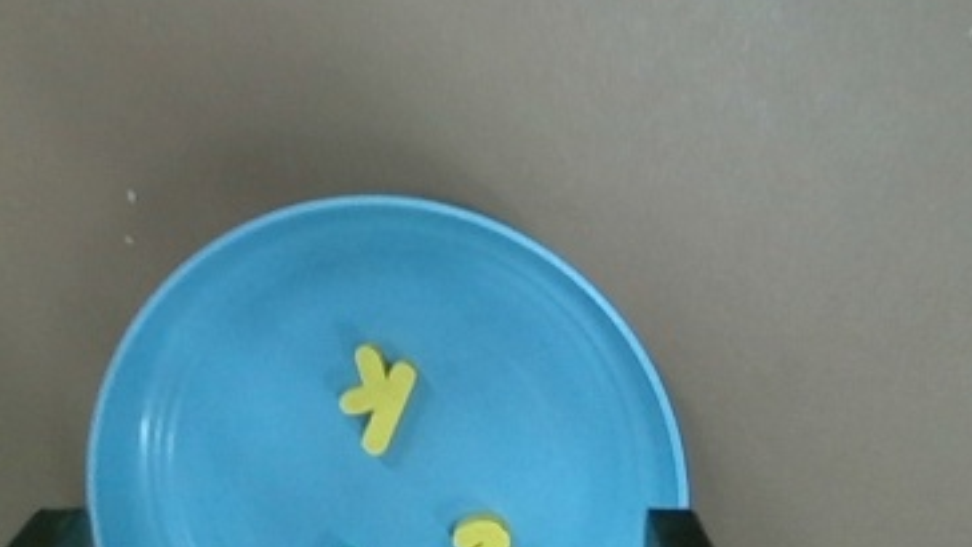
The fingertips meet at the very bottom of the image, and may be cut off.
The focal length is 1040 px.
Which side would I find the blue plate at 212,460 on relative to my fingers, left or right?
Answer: left
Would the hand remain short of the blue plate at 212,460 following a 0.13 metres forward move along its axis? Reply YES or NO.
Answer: YES
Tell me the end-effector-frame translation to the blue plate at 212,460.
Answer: left by 0.067 metres; down by 0.064 metres; forward by 0.190 metres
